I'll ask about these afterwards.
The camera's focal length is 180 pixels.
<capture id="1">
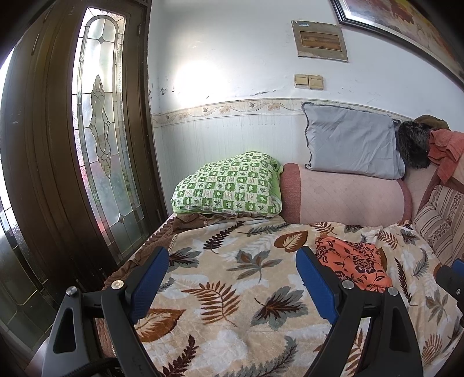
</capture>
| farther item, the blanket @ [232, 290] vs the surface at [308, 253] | The blanket @ [232, 290]. |
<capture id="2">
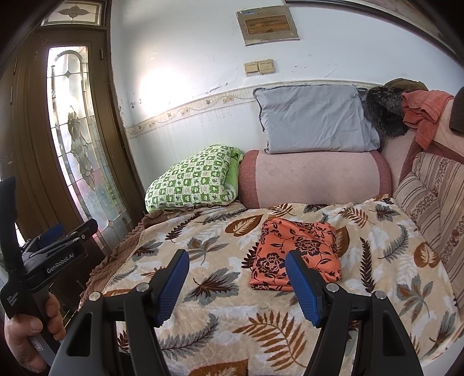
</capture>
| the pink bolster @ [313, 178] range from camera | 0.75 meters. |
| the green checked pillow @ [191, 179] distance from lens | 0.84 meters. |
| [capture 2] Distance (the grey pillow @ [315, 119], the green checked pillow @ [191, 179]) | 0.70 meters. |
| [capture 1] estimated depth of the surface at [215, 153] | 1.13 meters. |
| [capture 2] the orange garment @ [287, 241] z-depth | 0.51 meters. |
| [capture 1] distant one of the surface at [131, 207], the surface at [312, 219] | The surface at [131, 207]. |
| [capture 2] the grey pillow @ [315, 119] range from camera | 0.75 meters. |
